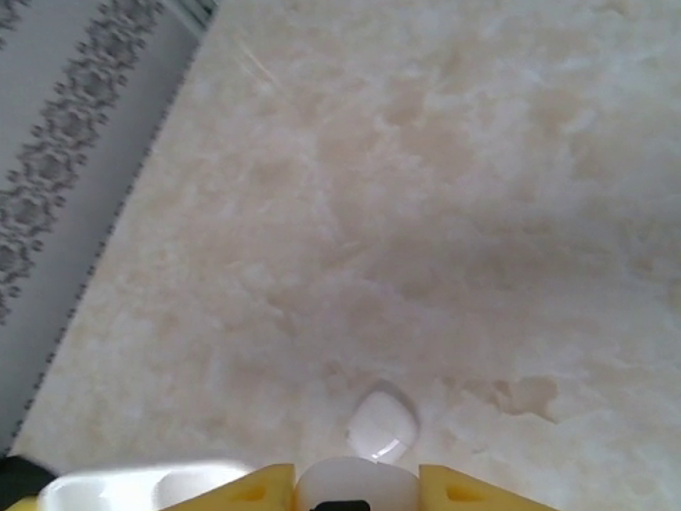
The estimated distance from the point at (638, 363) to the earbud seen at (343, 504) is 11.5 inches.
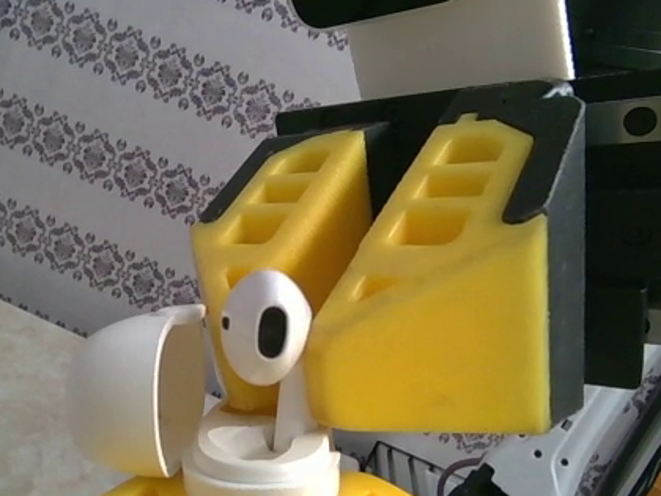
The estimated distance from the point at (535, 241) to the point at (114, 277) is 31.0 inches.
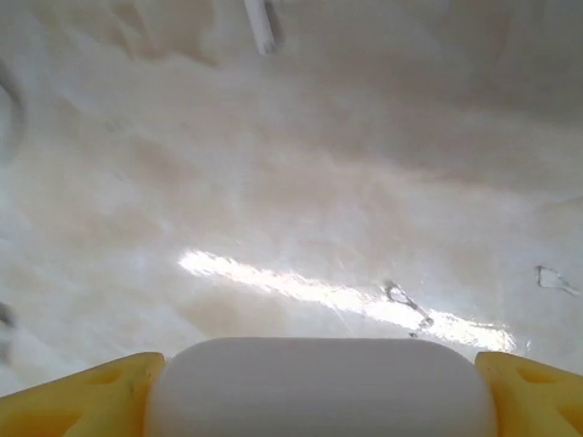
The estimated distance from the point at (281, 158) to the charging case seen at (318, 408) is 4.4 inches.
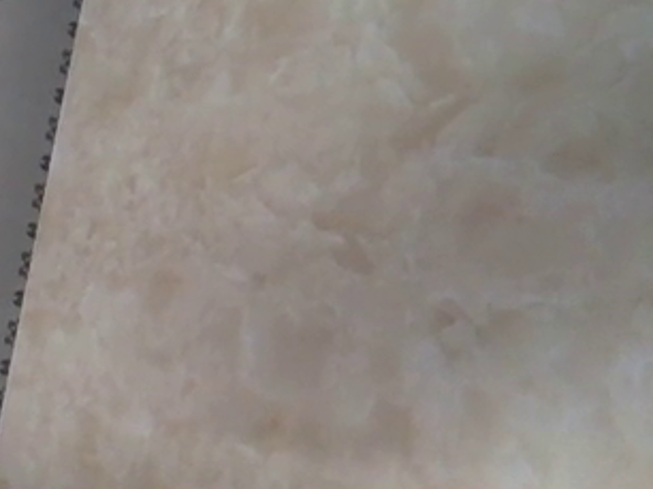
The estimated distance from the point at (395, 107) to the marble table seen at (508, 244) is 4.0 inches.
